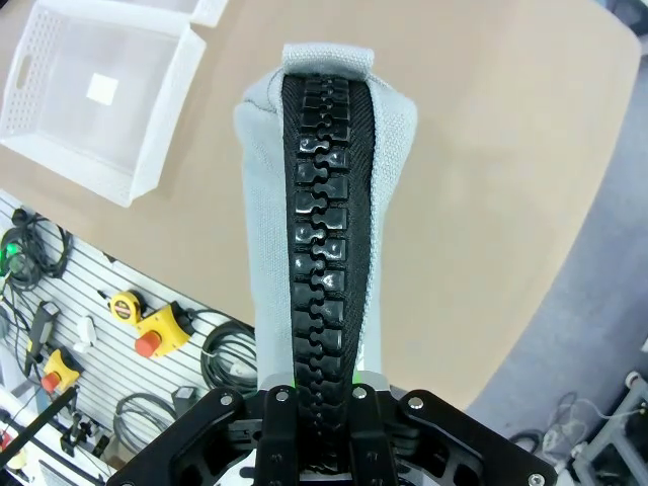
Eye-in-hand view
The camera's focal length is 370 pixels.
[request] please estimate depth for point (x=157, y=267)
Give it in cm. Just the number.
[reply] 46.8
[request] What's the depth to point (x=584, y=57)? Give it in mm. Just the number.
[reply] 328
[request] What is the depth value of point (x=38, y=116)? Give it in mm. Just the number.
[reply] 416
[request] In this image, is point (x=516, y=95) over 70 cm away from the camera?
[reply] nope
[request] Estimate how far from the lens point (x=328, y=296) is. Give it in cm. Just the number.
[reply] 9.4
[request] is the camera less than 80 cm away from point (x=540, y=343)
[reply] nope
